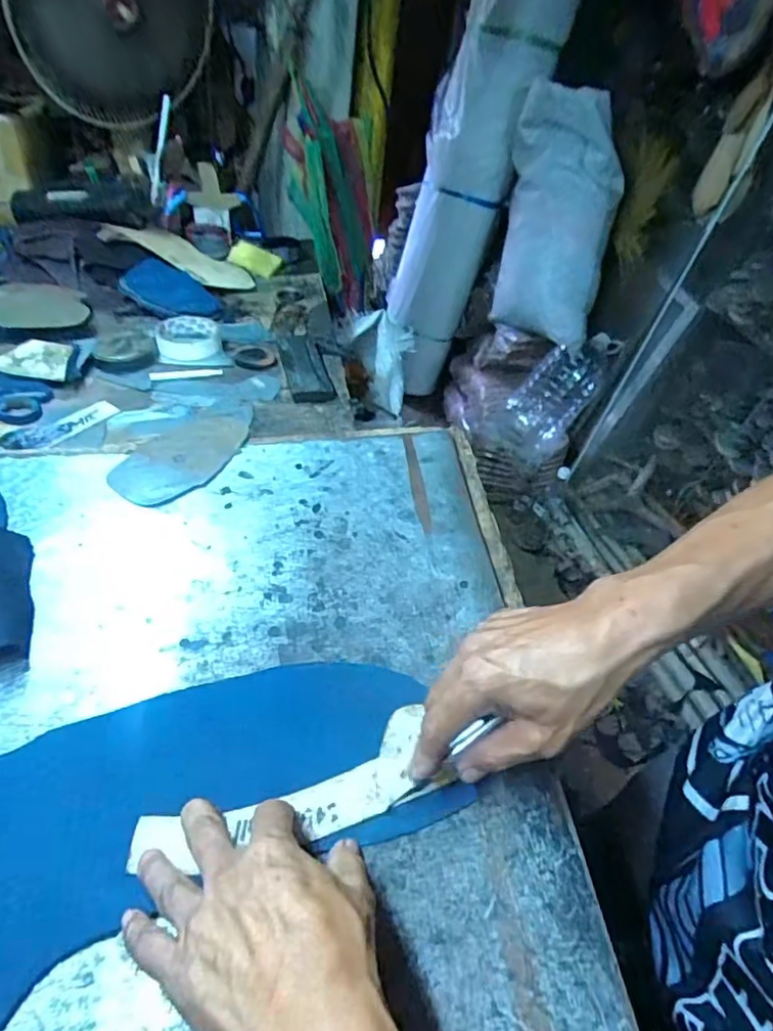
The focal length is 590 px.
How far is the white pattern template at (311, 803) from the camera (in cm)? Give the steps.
Opposite edges: (125, 867), (416, 744)
True size: about 19.7 cm
Size in pixels = sqrt((416 - 125)^2 + (867 - 744)^2) = 316 px
Distance from the camera = focal length * true size / size in pixels = 590 * 19.7 / 316 = 36.8 cm
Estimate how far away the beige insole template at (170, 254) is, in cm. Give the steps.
Opposite edges: (109, 224), (253, 288)
True size: about 26.7 cm
Size in pixels = sqrt((253 - 109)^2 + (288 - 224)^2) = 158 px
Distance from the camera = focal length * true size / size in pixels = 590 * 26.7 / 158 = 99.7 cm
